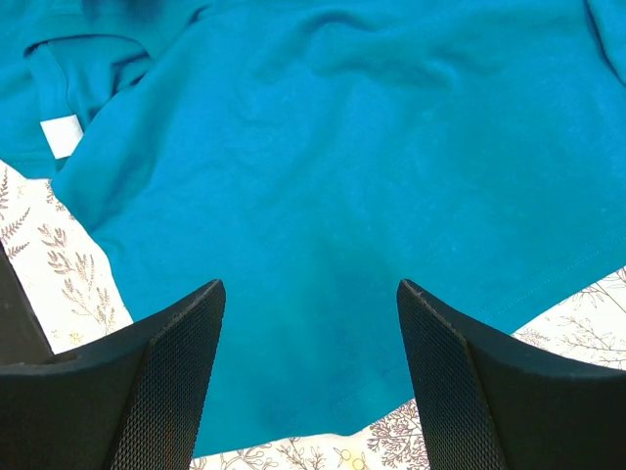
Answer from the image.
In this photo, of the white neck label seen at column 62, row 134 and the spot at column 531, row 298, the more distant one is the white neck label seen at column 62, row 134.
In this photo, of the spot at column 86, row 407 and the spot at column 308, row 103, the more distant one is the spot at column 308, row 103.
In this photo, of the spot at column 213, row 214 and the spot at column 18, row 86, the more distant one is the spot at column 18, row 86.
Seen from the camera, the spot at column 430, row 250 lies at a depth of 23.1 cm.
